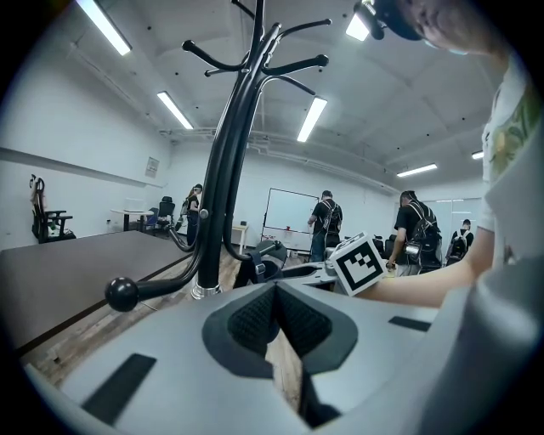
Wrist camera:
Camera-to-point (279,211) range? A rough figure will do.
2.9 m.
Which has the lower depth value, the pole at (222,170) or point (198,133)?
The pole at (222,170).
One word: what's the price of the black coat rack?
Unknown
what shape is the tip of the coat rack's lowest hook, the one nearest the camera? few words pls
Round, like a ball
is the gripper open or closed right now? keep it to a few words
Open, at least partly
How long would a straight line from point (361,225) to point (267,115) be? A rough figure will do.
4.4 m.
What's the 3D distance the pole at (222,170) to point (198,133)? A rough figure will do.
4.4 m.
